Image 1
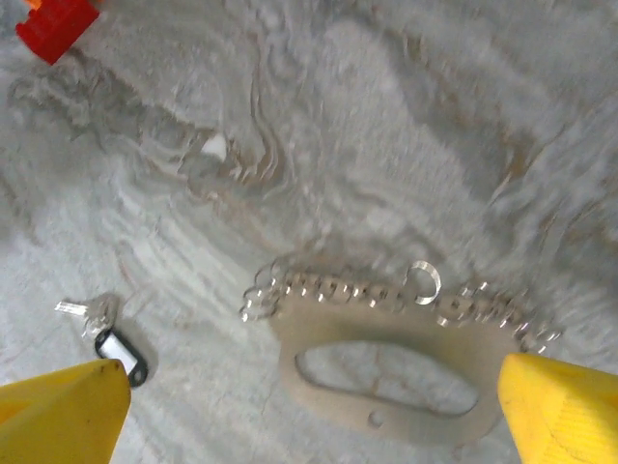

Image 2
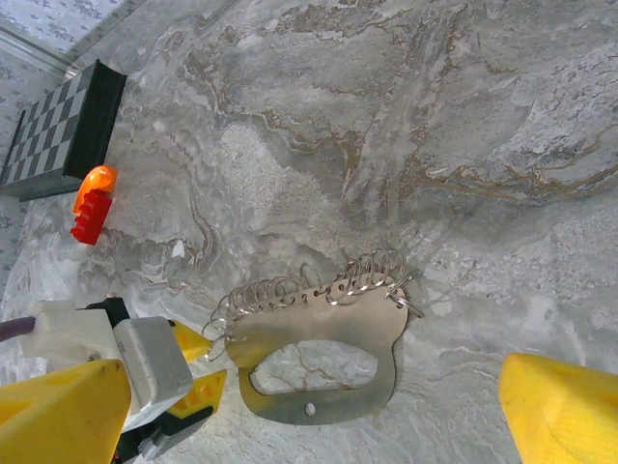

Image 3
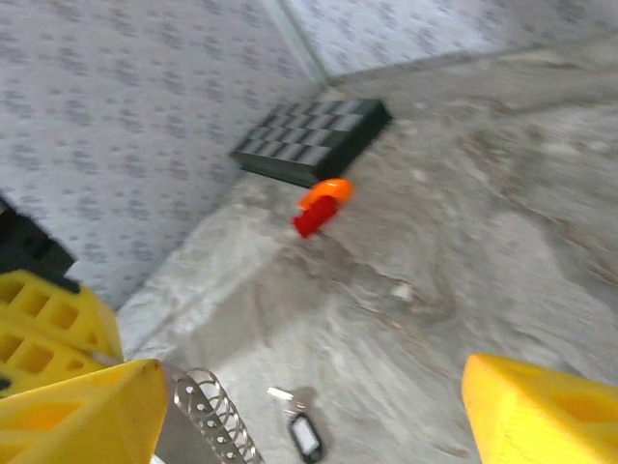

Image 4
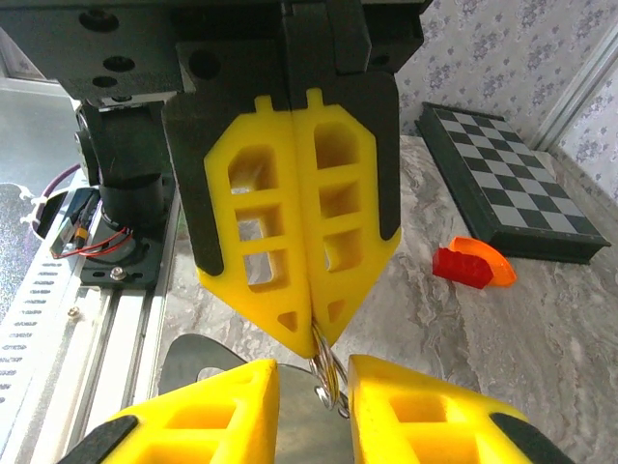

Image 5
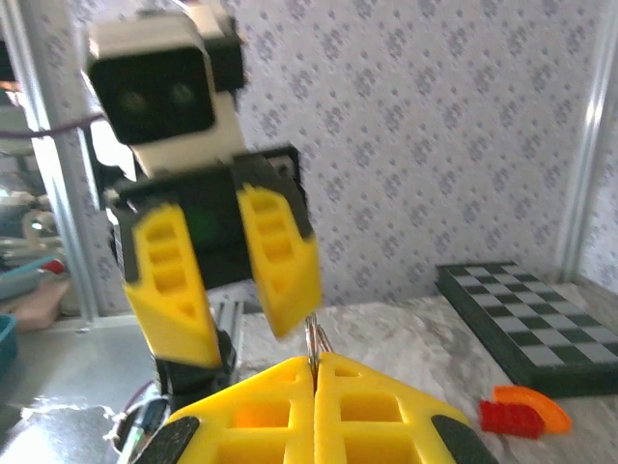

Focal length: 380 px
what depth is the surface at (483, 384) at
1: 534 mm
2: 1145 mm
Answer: 1
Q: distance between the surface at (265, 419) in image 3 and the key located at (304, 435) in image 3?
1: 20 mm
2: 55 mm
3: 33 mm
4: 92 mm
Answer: 2
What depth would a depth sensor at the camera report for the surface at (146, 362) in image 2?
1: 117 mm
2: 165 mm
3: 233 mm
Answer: 2
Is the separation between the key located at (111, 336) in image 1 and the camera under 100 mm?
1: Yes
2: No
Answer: 2
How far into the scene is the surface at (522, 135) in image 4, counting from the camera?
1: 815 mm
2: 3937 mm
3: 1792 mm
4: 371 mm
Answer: 1
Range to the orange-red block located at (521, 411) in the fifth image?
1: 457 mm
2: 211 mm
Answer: 1
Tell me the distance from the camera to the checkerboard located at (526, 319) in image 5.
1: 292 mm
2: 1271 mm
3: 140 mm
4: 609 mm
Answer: 4
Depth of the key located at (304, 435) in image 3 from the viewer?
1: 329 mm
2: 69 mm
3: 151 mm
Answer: 1
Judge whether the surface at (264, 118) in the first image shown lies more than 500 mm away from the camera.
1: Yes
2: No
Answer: 2
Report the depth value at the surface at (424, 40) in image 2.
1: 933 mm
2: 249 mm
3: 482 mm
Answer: 2
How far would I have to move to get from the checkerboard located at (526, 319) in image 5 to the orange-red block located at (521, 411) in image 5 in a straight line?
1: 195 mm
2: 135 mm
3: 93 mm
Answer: 1
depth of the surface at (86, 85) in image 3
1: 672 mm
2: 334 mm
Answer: 1
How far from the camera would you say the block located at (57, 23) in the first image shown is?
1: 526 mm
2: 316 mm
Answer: 2
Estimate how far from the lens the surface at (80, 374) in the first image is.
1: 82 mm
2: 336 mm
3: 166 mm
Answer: 1
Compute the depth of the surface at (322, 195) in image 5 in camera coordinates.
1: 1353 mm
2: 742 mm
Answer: 2
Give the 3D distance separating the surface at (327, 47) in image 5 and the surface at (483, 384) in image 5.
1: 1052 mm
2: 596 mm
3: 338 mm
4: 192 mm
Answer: 2
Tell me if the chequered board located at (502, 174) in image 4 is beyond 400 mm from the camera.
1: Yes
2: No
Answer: 1
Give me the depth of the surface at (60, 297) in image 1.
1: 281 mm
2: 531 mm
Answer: 1
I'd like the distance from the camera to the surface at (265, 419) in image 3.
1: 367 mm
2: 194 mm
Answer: 1
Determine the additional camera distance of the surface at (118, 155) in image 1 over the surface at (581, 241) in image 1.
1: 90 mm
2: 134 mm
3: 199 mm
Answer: 1
